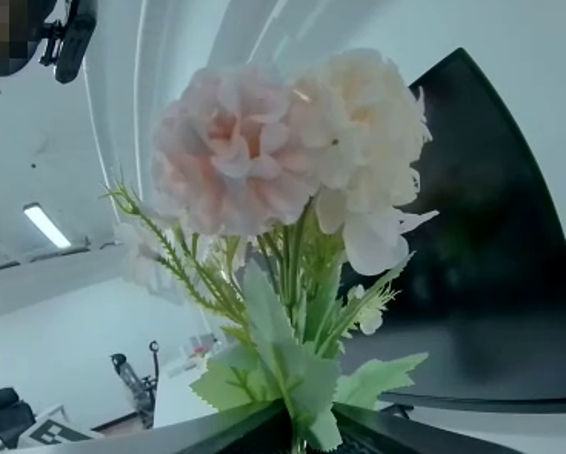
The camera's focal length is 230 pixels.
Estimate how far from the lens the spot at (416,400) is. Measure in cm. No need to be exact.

Around 23 centimeters.

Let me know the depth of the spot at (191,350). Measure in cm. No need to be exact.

Around 256 centimeters.

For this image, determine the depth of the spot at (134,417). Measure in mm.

Around 2371 millimeters.

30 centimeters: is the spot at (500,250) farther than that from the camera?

No.

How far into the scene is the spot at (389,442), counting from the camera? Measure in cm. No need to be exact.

Around 5 centimeters.

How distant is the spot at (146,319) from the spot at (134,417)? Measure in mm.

Around 1524 millimeters.

